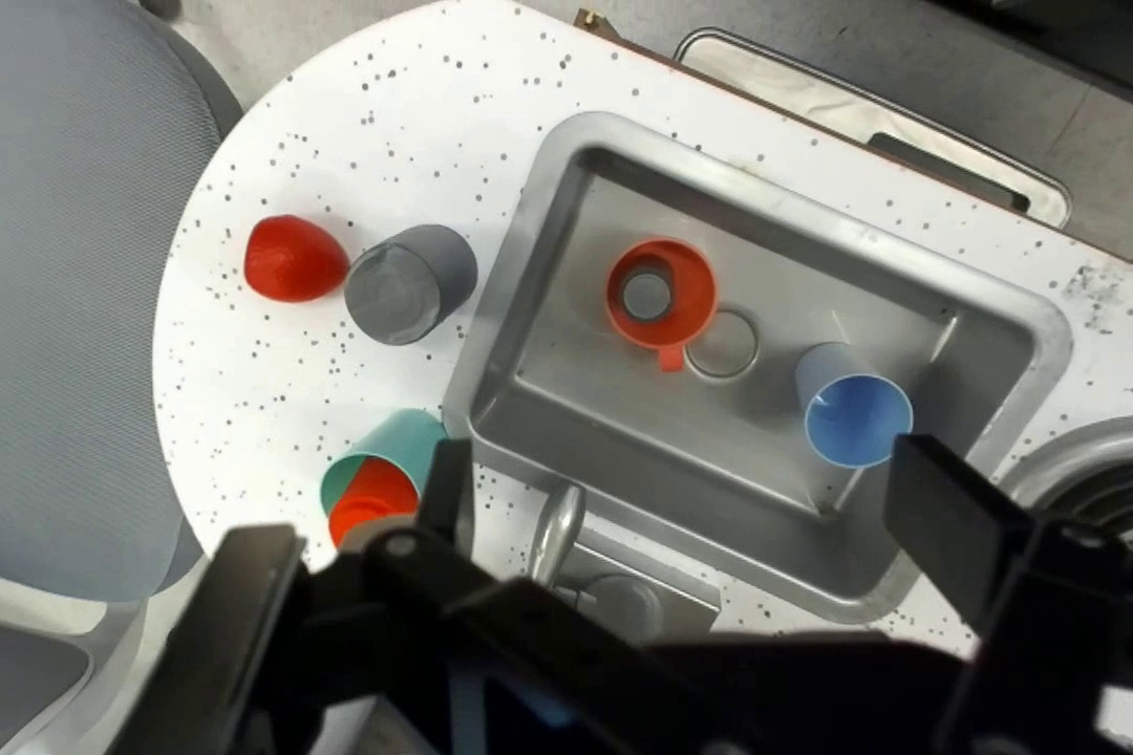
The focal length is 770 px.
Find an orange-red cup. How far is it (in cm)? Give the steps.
Position in the image: (699, 299)
Edges: (632, 342), (691, 245)
Apparent size = sqrt((691 - 632)^2 + (342 - 245)^2) = 114 px
Actual size: about 5.6 cm
Depth = focal length * actual size / apparent size = 770 * 5.6 / 114 = 37.8 cm
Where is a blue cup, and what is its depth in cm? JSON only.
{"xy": [857, 418], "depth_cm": 34.8}
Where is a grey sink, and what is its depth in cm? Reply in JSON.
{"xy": [595, 403], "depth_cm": 44.2}
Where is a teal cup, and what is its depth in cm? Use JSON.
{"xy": [408, 434], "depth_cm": 37.4}
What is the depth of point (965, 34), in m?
0.791
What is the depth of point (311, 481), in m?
0.437
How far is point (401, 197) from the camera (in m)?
0.378
